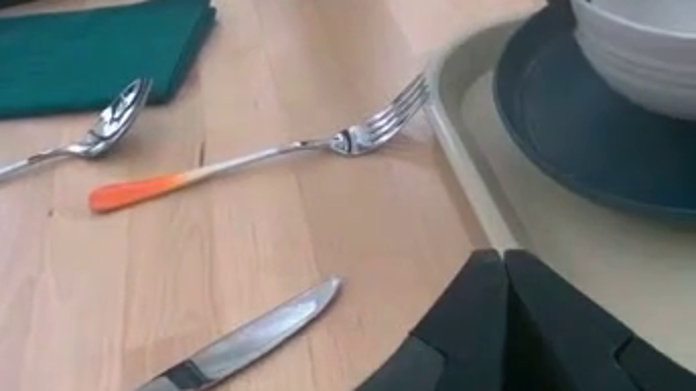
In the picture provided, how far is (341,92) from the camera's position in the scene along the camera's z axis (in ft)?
1.388

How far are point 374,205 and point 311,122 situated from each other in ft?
0.283

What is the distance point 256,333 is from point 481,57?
214 millimetres

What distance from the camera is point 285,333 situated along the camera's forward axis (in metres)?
0.304

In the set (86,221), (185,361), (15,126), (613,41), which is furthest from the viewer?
(15,126)

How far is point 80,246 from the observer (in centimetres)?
37.7

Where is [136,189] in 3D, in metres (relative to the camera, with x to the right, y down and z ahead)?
(-0.119, -0.004, 0.398)

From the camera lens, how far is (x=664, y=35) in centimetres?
25.1

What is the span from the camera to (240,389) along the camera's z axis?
0.290 metres

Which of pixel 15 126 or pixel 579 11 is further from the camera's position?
pixel 15 126

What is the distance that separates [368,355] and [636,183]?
0.149m

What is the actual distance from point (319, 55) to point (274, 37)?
0.159 feet

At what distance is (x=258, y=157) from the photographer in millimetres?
392

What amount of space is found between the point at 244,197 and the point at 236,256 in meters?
0.042

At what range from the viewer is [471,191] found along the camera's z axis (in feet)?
1.033

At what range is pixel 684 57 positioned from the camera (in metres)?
0.254

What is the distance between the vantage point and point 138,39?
1.670 ft

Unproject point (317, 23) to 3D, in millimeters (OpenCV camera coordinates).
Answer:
(-21, -128, 491)

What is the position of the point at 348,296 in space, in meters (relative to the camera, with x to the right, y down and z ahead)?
(0.001, 0.047, 0.311)

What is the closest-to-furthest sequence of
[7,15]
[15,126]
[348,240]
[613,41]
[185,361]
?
[613,41] → [185,361] → [348,240] → [15,126] → [7,15]

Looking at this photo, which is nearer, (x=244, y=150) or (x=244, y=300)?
(x=244, y=300)

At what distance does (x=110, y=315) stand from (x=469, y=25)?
0.941ft

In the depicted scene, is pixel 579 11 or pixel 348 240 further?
pixel 348 240
